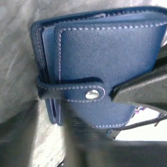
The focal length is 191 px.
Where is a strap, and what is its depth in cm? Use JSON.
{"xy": [92, 93], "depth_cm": 13.0}
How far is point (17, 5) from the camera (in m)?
0.102
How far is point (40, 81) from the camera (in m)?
0.132
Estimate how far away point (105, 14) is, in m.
0.107
